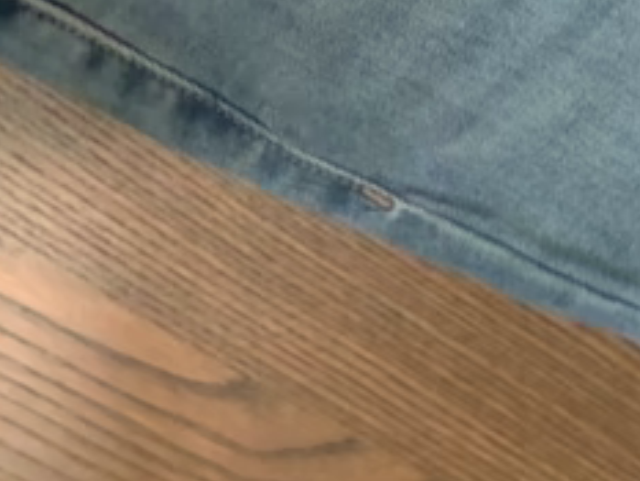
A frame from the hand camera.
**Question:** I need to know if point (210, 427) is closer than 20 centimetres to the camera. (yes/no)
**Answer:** No

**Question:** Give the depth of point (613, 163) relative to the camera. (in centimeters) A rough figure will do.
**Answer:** Approx. 23 centimetres

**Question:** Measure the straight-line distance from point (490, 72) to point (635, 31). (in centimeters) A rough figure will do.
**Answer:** Approx. 3 centimetres

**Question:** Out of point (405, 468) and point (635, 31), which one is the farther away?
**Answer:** Point (405, 468)

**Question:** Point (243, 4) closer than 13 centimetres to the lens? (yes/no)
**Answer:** No

